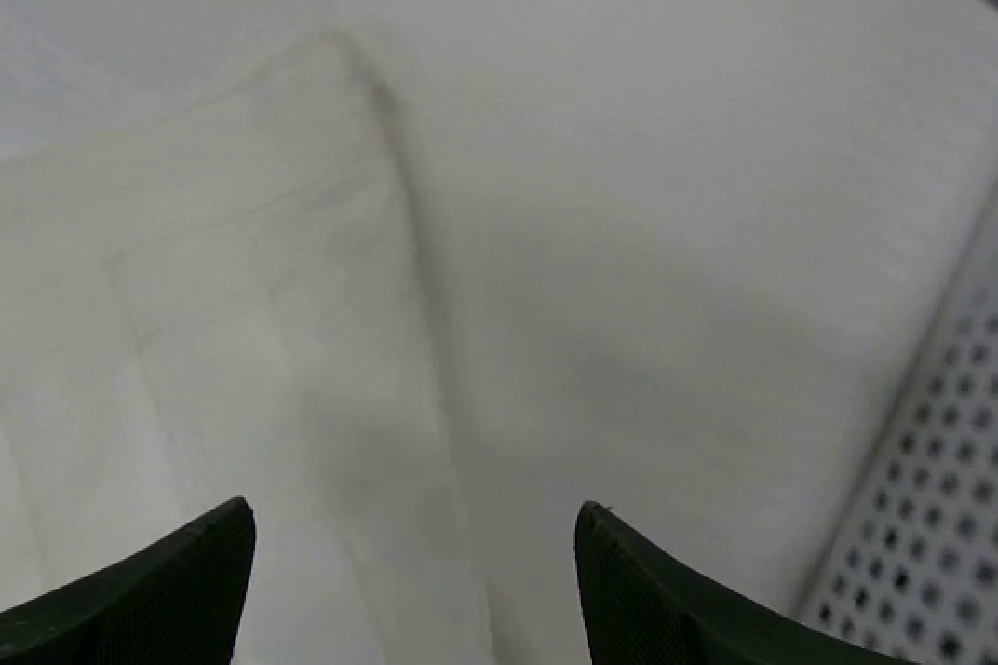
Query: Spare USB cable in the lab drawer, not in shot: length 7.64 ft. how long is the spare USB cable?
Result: 7.64 ft
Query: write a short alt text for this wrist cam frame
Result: A gripper's two fingertips over pale fabric, with part of a perforated object at the edge of the view.
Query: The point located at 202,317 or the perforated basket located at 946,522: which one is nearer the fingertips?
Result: the point located at 202,317
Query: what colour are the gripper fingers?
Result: They're black, or a very dark green-black.
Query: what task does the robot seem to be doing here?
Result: Probably handling or folding cloth
